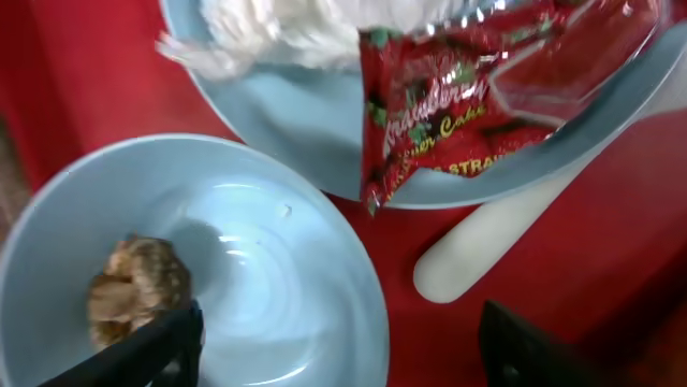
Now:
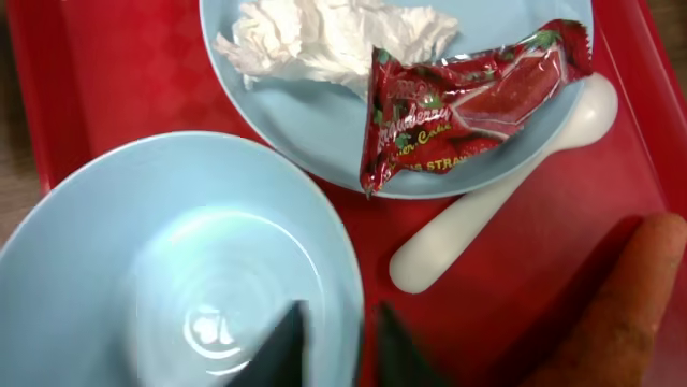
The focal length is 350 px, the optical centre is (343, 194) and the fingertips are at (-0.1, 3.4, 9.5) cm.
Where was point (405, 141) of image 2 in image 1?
[423, 133]
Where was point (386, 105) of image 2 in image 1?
[392, 95]
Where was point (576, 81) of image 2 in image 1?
[681, 23]
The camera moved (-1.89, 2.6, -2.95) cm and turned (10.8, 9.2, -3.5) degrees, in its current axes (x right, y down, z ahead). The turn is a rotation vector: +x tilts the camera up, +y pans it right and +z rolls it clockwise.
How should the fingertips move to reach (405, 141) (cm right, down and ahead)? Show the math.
Same point in image 1: (423, 133)
Lens distortion: small
With the camera's turn undone = (423, 133) rotated by (-10.8, -9.2, 3.5) degrees = (366, 203)
Parallax in y = 203 - 141 = 62 px
Pixels from centre = 203 - 194 = 9 px
Depth = (focal length × move down - pixels from centre × move ahead) / parallax = (350 × 2.6 - 9 × (-2.95)) / 62 = (910 - (-26.55)) / 62 = 936.55 / 62 = 15.1 cm
Right of the camera = (x - centre x) × depth / focal length = (405 - 343) × 15.1 / 350 = 2.7 cm
Down from the camera = (y - centre y) × depth / focal length = (141 - 194) × 15.1 / 350 = -2.3 cm
Offset = (right, down, depth) - fingertips = (2.7, -2.3, 15.1) - (-0.1, 3.4, 9.5) = (2.8, -5.7, 5.6) cm
Would closing now pinch that exact spot? no
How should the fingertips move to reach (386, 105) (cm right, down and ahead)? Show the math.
Same point in image 1: (392, 95)
Lens distortion: small
With the camera's turn undone = (392, 95) rotated by (-10.8, -9.2, 3.5) degrees = (338, 165)
Parallax in y = 165 - 105 = 60 px
Pixels from centre = 165 - 194 = -29 px
Depth = (focal length × move down - pixels from centre × move ahead) / parallax = (350 × 2.6 - (-29) × (-2.95)) / 60 = (910 - 85.55) / 60 = 824.45 / 60 = 13.7 cm
Right of the camera = (x - centre x) × depth / focal length = (386 - 343) × 13.7 / 350 = 1.7 cm
Down from the camera = (y - centre y) × depth / focal length = (105 - 194) × 13.7 / 350 = -3.5 cm
Offset = (right, down, depth) - fingertips = (1.7, -3.5, 13.7) - (-0.1, 3.4, 9.5) = (1.8, -6.9, 4.2) cm
Would closing now pinch that exact spot? no
